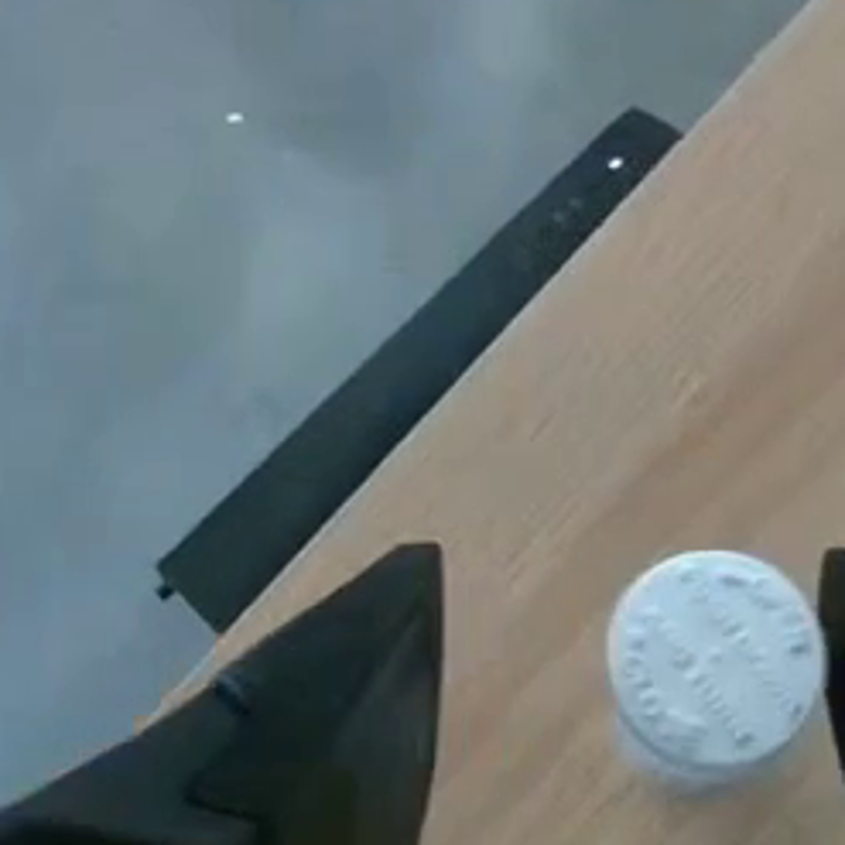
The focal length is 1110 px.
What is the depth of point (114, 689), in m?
1.173
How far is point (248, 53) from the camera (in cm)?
144.9
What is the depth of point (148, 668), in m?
1.178
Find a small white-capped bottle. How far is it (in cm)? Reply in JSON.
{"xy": [713, 661], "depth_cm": 9.0}
